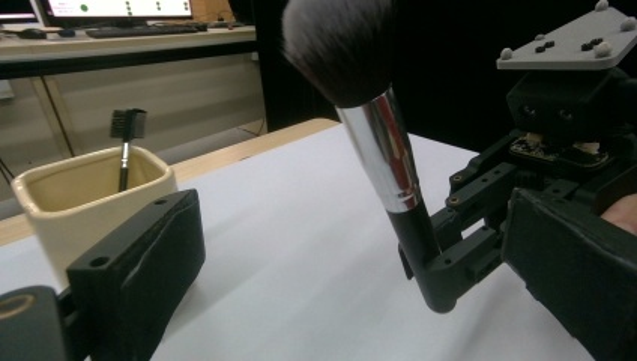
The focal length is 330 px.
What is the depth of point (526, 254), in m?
0.084
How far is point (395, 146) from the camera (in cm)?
11.8
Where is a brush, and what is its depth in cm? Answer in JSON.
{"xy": [126, 119], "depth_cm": 25.3}
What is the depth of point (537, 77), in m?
0.172
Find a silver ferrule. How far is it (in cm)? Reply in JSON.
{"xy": [373, 121], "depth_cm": 11.1}
